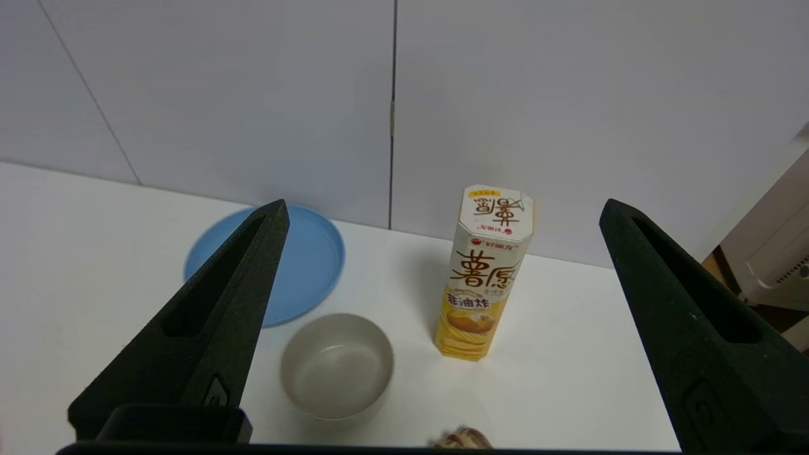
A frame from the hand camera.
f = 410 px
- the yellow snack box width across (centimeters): 5.5
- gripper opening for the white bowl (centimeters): 11.5
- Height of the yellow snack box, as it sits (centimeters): 22.2
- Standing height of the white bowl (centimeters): 4.4
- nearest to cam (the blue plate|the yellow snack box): yellow snack box
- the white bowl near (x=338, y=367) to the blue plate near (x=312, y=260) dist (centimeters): 16.5
